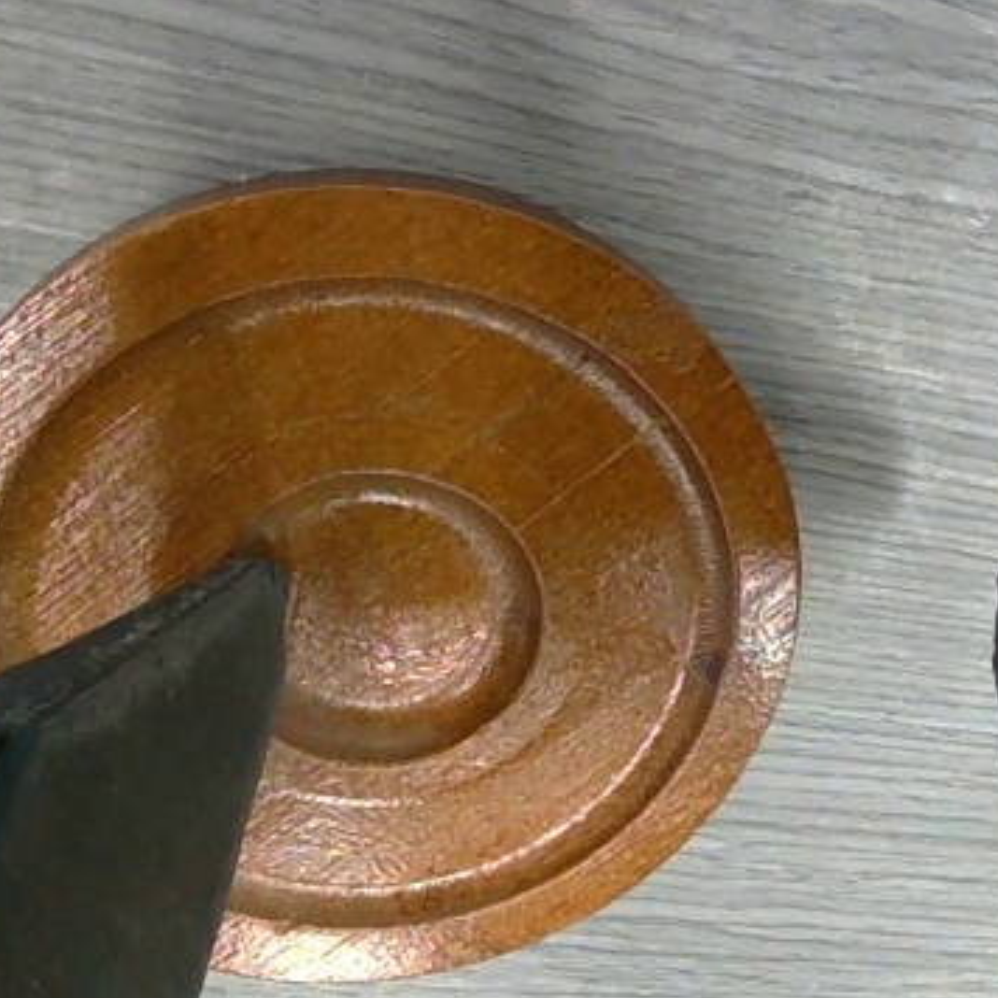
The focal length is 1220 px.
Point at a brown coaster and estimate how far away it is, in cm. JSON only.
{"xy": [346, 374], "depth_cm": 13.9}
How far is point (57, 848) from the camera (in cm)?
9.4
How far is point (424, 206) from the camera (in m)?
0.133
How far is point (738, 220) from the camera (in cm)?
15.0
